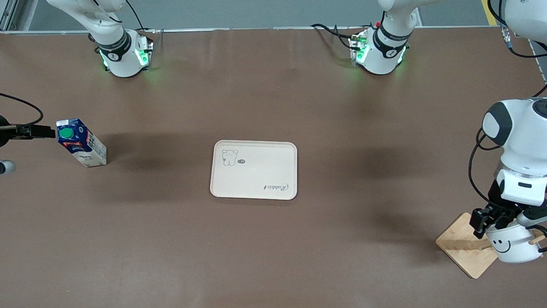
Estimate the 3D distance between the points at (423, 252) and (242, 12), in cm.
218.0
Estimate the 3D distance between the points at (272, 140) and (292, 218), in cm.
29.8
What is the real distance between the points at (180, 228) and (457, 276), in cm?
91.5
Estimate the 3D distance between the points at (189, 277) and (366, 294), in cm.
56.5
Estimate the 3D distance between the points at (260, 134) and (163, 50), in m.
0.577
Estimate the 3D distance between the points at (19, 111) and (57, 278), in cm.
69.4
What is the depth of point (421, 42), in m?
1.312
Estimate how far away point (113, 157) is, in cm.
116.1
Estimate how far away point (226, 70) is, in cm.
127.9
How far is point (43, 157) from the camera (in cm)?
116.3
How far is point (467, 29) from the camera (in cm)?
135.3
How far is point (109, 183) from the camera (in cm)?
112.7
